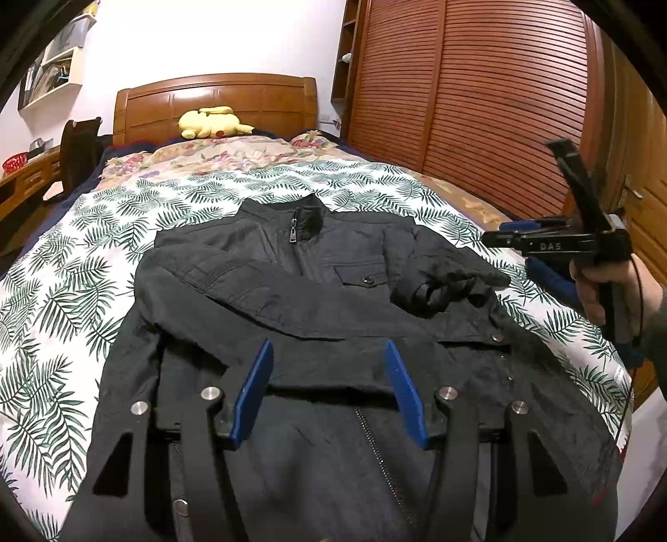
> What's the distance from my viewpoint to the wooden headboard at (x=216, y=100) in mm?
1241 mm
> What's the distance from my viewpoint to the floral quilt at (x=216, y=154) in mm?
1083 mm
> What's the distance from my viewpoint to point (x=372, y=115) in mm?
1236 mm
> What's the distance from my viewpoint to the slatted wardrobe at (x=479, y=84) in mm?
622 mm
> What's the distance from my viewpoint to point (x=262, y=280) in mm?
300 mm
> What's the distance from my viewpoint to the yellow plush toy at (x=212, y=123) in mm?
1170 mm
